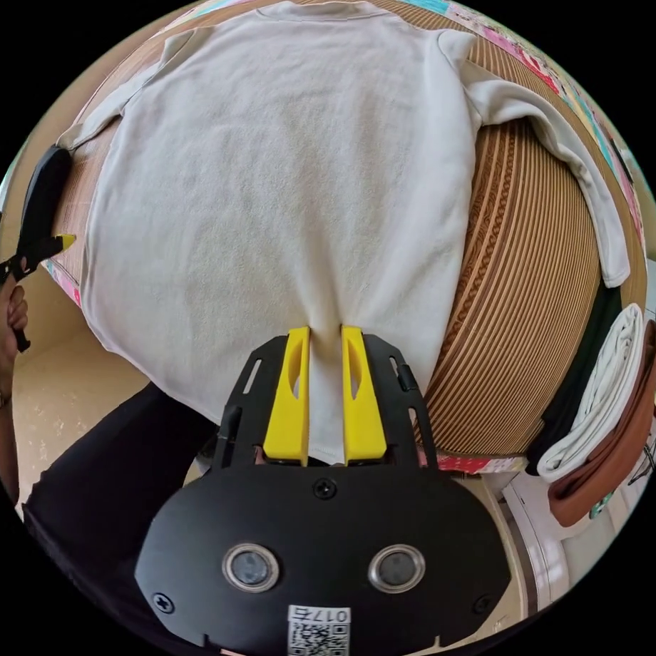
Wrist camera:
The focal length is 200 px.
1. Please report the distance between the lens and point column 263, row 490.
roughly 42 millimetres
2. Is the camera closer to point column 175, row 381 than to point column 183, row 289?
no
3. How far does point column 195, row 204 lie from the point of view of this shot?
roughly 126 millimetres
4. Estimate depth: point column 197, row 219.
roughly 128 millimetres
5. Determine the distance from point column 155, row 378 to point column 197, row 219.
roughly 214 millimetres
6. Point column 352, row 481 and point column 175, row 381: distance?
roughly 249 millimetres
7. What's the distance from my viewpoint to point column 352, row 481?
roughly 45 millimetres
8. Determine the distance from point column 263, row 490 to point column 183, row 289.
roughly 180 millimetres
